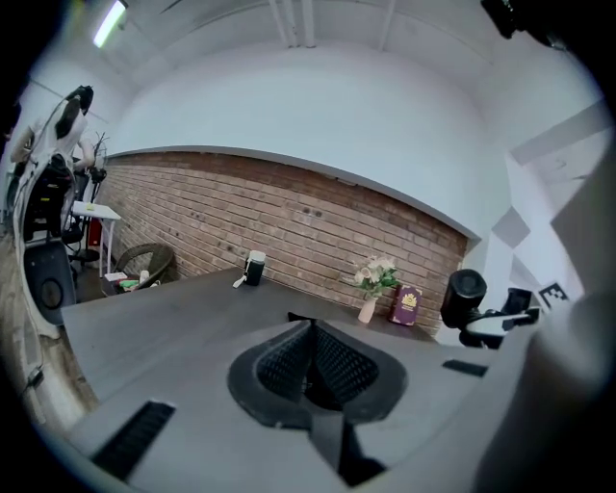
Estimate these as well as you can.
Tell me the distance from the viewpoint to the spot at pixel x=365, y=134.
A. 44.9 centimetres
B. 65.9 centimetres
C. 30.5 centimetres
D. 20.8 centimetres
B

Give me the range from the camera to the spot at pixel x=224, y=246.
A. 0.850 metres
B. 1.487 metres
A

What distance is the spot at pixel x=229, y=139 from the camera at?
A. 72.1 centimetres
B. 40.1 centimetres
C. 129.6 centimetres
A

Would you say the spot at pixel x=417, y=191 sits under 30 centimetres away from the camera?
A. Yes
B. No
B

